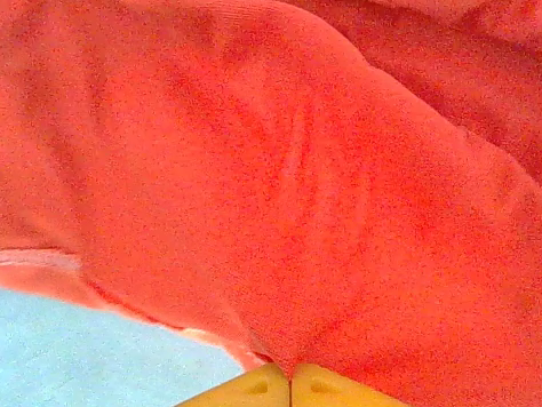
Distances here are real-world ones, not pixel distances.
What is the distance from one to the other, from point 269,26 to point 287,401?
89 mm

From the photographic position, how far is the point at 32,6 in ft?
0.471

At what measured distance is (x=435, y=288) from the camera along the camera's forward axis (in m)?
0.120

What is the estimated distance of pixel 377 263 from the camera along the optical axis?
0.122 m

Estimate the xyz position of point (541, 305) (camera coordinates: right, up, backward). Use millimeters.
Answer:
(72, -27, -116)

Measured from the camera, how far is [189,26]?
4.94 inches

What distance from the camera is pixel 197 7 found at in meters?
0.120

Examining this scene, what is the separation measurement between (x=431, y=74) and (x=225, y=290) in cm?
8.3

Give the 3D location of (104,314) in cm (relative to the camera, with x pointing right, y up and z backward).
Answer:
(-6.1, -4.1, -16.4)

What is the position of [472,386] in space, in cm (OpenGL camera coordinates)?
(5.4, -5.0, -11.7)

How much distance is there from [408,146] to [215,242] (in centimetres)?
6.0

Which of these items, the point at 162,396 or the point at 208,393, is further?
the point at 162,396

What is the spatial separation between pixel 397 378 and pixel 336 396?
53 millimetres

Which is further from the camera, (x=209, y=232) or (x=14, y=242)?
(x=14, y=242)

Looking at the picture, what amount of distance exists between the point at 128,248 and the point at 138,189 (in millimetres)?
19

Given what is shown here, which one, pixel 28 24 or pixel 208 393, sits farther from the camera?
pixel 28 24

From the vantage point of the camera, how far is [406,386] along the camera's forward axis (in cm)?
11.9

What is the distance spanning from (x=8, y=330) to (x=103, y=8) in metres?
0.126

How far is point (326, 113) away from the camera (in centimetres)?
11.9

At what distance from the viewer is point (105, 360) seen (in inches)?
6.62

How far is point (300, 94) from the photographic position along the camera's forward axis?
0.394 ft

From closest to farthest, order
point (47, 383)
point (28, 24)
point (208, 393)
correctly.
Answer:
point (208, 393)
point (28, 24)
point (47, 383)

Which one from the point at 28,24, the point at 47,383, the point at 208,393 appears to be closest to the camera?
the point at 208,393
